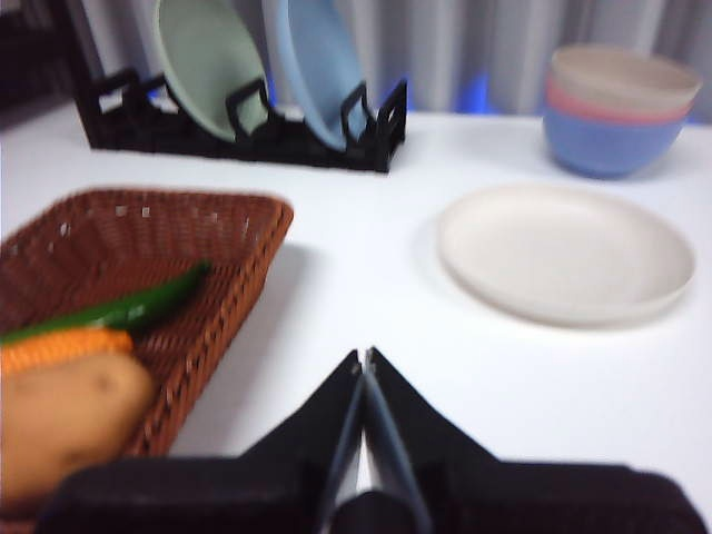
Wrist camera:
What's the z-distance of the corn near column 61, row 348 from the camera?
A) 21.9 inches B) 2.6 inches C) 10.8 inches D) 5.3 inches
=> C)
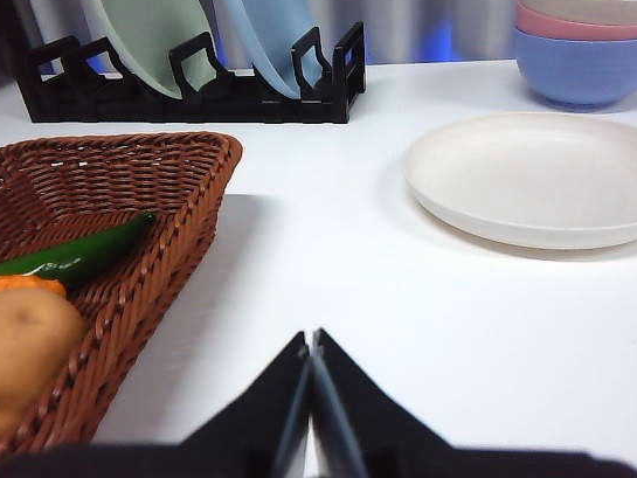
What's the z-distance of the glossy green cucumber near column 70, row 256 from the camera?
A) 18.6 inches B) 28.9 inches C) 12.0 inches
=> C)
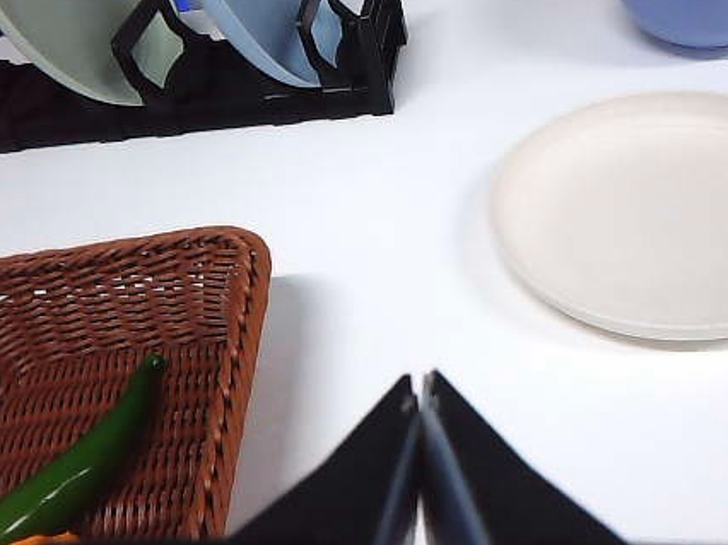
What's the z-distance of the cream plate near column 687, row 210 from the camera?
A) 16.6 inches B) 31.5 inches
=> A)
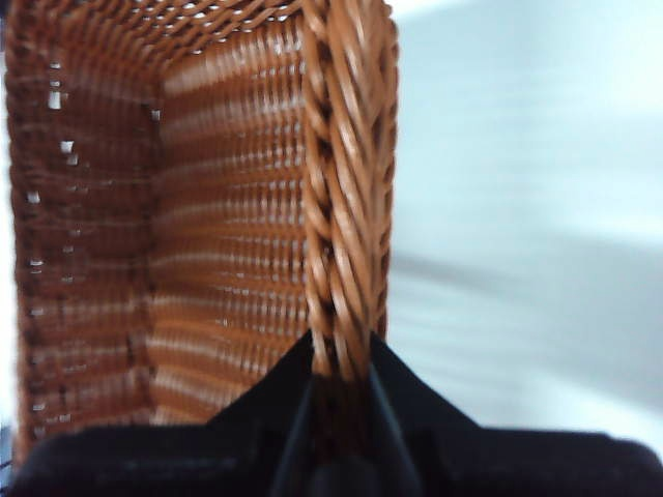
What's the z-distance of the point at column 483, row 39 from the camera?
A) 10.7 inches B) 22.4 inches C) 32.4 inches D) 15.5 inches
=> A)
